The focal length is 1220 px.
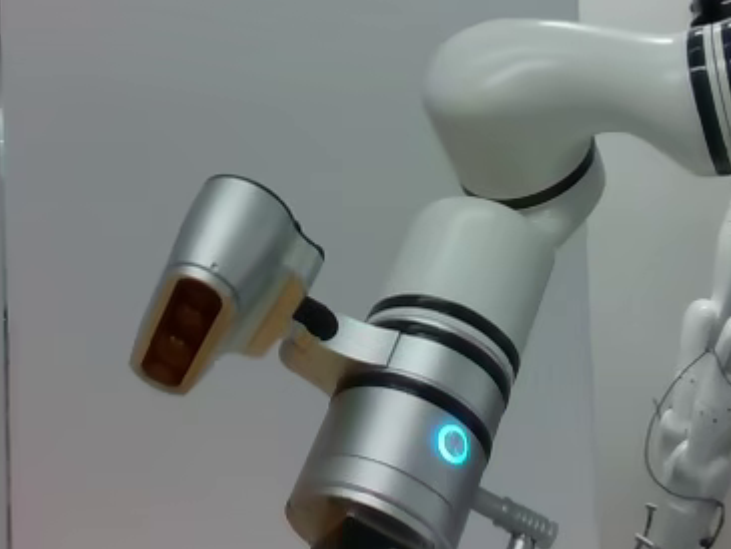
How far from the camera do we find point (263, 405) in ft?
2.722

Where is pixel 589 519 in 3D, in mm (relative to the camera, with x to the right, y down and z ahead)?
(141, 155, 803)

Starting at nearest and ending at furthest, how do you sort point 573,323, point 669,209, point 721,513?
point 573,323 → point 721,513 → point 669,209

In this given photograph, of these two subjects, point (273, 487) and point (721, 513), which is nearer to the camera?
point (273, 487)

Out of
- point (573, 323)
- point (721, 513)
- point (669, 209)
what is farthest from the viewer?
point (669, 209)

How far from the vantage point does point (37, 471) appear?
0.857m

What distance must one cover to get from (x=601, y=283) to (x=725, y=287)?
1.382 feet

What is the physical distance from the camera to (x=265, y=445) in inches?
32.68

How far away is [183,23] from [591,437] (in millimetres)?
386

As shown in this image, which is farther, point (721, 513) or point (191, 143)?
point (721, 513)

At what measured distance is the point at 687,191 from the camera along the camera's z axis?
258.1cm

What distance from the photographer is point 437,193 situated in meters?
0.805

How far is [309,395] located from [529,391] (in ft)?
0.472

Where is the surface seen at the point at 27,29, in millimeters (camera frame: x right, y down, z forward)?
(-239, -174, 842)

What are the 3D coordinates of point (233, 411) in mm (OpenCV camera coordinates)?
(-90, 94, 833)

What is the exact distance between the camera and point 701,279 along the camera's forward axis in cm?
258.2

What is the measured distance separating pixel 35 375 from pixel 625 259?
6.259 ft

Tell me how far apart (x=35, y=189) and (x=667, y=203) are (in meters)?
1.937

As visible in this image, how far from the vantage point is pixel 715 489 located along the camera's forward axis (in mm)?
1951

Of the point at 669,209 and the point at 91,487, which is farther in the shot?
the point at 669,209

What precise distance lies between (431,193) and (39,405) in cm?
31.4

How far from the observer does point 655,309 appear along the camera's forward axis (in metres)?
2.595

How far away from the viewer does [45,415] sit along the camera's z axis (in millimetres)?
854
